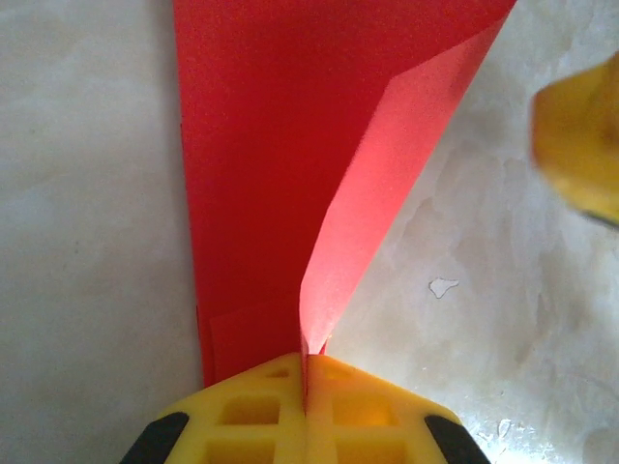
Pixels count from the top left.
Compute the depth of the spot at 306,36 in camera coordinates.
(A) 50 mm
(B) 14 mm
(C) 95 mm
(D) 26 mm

C

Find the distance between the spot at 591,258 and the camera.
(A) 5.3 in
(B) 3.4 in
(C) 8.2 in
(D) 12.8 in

C

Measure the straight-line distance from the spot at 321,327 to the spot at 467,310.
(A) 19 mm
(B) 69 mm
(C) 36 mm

B

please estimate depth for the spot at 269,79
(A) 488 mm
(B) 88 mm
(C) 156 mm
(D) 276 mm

B

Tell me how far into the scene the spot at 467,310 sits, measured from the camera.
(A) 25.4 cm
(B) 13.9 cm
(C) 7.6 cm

B

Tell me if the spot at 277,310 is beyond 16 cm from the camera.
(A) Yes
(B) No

B

